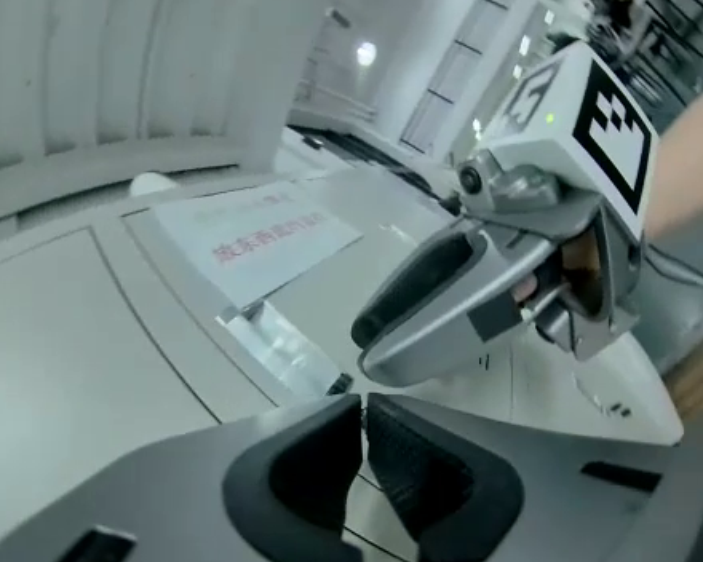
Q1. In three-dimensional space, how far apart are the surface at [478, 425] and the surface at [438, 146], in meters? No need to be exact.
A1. 6.49 m

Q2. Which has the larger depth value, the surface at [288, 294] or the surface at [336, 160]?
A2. the surface at [336, 160]

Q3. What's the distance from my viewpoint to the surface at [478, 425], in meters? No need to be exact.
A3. 0.07 m

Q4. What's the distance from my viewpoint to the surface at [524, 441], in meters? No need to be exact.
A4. 0.05 m

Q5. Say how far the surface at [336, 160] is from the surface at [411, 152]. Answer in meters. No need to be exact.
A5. 3.98 m

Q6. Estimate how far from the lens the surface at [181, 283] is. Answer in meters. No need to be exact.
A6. 0.17 m

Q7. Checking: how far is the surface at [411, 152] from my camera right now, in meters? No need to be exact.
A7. 5.25 m

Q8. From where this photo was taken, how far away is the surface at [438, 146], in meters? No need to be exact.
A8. 5.22 m

